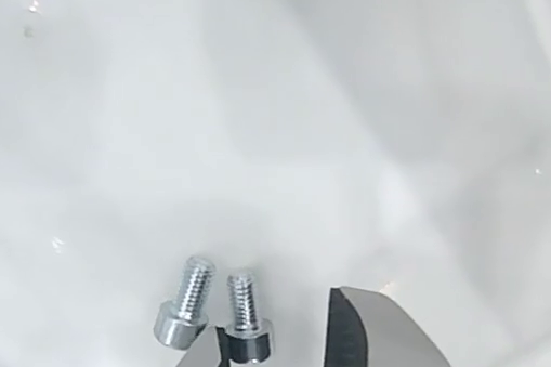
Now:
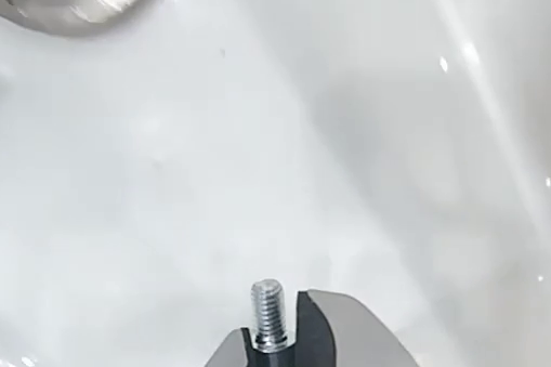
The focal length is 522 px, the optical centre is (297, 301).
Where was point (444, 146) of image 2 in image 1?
[428, 2]
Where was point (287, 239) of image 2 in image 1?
[227, 148]
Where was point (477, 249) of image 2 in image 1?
[475, 145]
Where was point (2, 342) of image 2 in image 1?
out of view
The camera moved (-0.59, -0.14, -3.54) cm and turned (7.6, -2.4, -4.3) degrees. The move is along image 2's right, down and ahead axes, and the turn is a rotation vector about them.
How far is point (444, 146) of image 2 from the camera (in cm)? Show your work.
In image 1: (428, 2)
Lens distortion: too large to triangulate
Depth ≈ 14.6 cm
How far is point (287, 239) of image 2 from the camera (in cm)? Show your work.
In image 1: (227, 148)
Lens distortion: small
Without the rotation = (227, 148) rotated by (-7.6, 2.4, 4.3) degrees = (260, 217)
Shift in x = 260 − 287 = -27 px
Pixels from centre = 260 − 297 = -37 px
Depth = (focal length × move right − pixels from centre × move ahead) / shift = (522 × (-0.59) − (-37) × (-3.54)) / (-27) = (-307.98 − 130.98) / (-27) = -438.96 / (-27) = 16.3 cm
